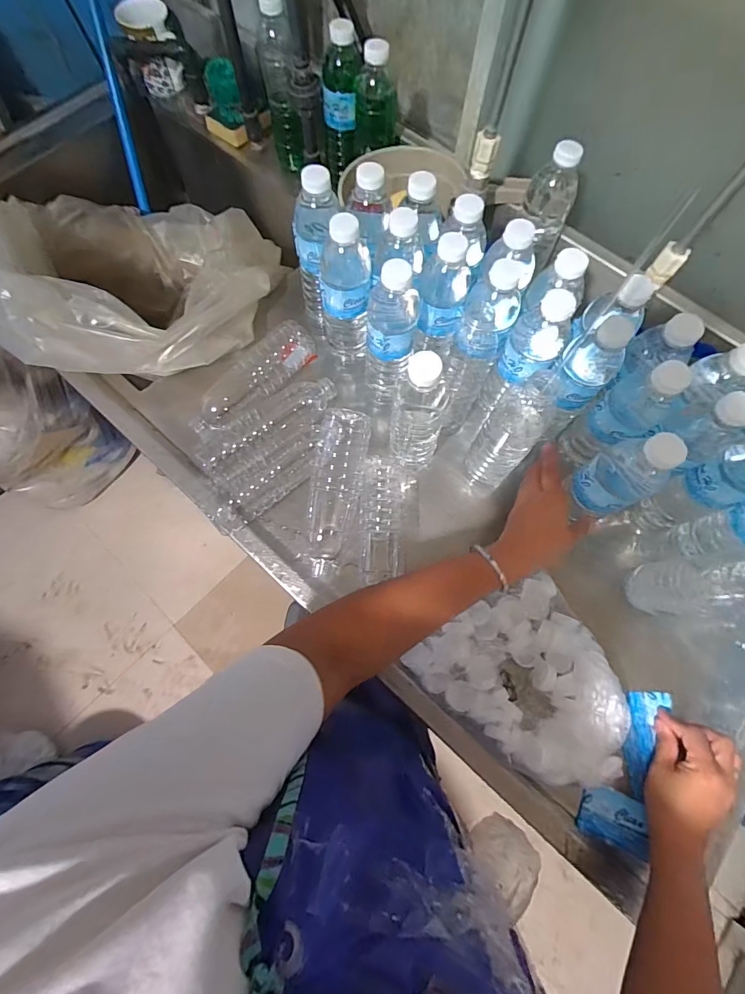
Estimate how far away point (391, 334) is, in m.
0.474
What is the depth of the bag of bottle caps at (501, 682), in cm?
46.5
